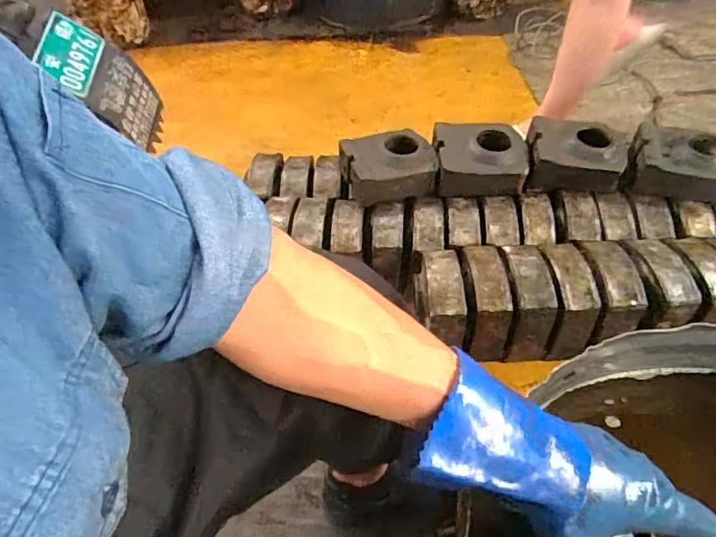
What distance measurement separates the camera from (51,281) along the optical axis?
0.778 feet

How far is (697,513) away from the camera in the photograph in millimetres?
384

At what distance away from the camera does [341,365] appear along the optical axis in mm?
340

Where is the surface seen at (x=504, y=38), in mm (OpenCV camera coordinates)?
(571, -893, 2000)

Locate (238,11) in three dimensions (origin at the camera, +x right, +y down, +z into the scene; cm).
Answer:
(-55.6, -120.2, 240.7)

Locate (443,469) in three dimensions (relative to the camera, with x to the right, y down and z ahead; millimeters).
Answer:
(57, 133, 345)

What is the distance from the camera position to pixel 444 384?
351 millimetres

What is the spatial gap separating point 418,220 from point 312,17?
5.342 ft

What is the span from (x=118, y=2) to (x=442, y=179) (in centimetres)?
184.5

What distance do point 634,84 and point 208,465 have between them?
193.2 centimetres

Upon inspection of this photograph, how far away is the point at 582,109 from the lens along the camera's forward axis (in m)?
1.616

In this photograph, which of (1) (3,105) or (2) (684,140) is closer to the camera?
(1) (3,105)

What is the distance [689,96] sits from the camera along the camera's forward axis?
1.718m

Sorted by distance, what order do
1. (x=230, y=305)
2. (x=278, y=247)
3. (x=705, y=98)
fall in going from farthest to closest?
(x=705, y=98) → (x=278, y=247) → (x=230, y=305)

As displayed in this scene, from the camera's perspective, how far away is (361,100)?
5.797 feet

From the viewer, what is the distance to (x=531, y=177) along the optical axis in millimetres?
1096

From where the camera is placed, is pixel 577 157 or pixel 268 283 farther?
pixel 577 157

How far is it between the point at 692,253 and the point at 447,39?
59.69 inches

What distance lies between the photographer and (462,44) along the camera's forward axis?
207.5 cm

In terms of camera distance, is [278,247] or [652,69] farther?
[652,69]

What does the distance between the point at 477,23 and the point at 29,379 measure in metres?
2.457

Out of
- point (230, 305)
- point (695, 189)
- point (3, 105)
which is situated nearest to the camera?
point (3, 105)

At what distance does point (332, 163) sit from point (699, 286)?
76.7 cm
